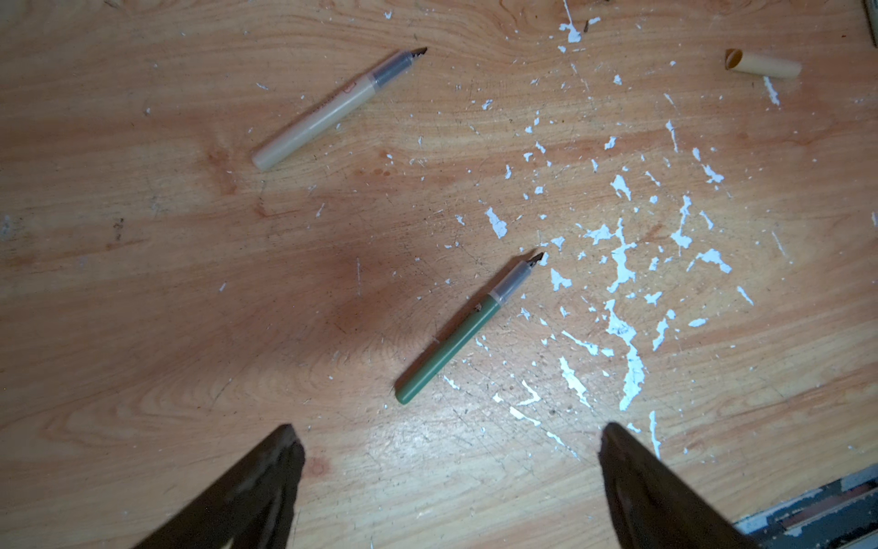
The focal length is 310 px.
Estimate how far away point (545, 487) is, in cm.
19.9
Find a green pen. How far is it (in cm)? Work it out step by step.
Pixel: (498, 296)
Edge pixels: (398, 401), (540, 253)
Size in pixels = √((540 - 398)² + (401 - 253)²) = 205 px
Real size ≈ 12.2 cm
Distance from the camera = focal length · real size / size in pixels = 310 · 12.2 / 205 = 18.4 cm
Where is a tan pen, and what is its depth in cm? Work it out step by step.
Pixel: (358, 92)
Edge pixels: (256, 166), (416, 49)
Size in pixels = √((416 - 256)² + (166 - 49)²) = 198 px
Real size ≈ 11.8 cm
Distance from the camera = focal length · real size / size in pixels = 310 · 11.8 / 198 = 18.5 cm
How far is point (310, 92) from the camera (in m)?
0.18
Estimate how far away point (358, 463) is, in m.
0.18
